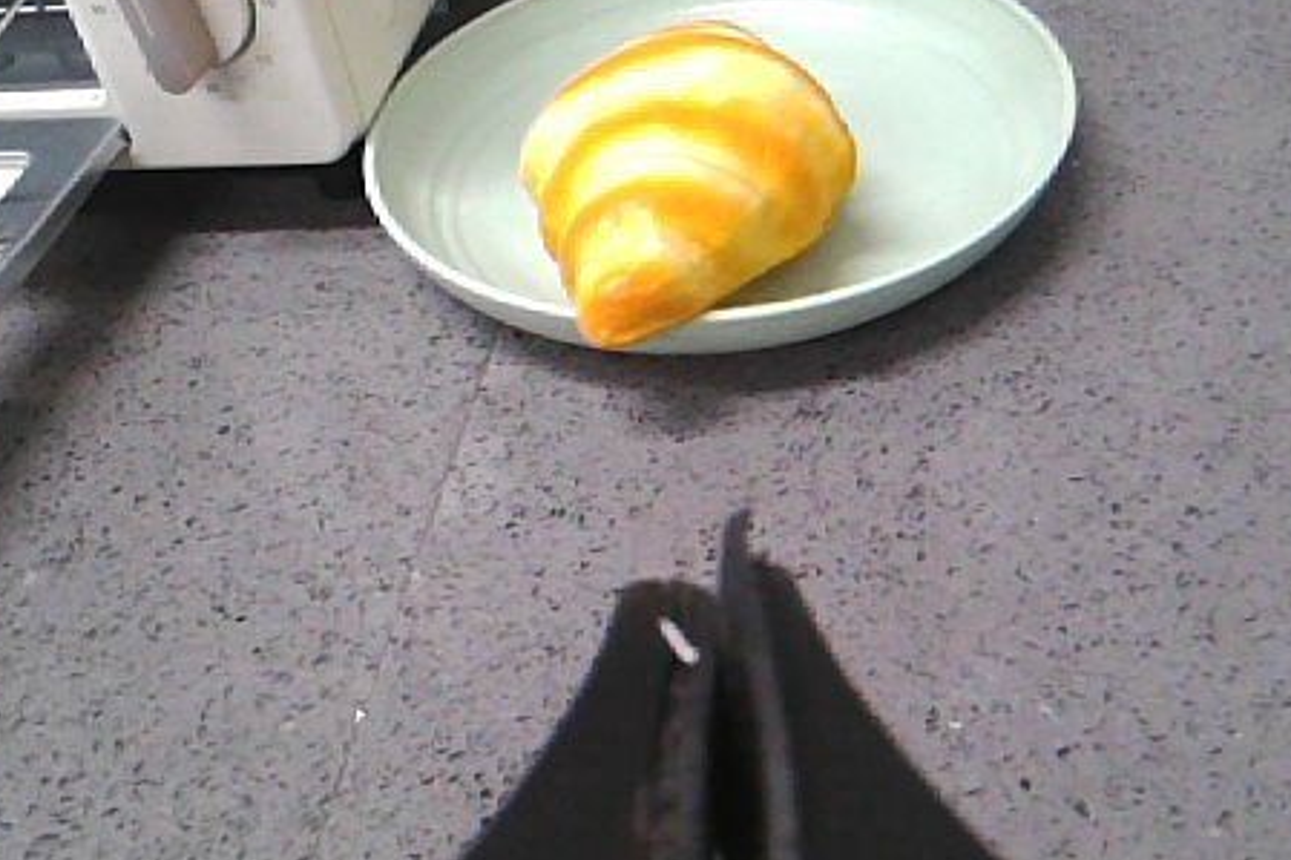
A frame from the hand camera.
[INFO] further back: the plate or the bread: The plate
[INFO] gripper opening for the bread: 8 centimetres
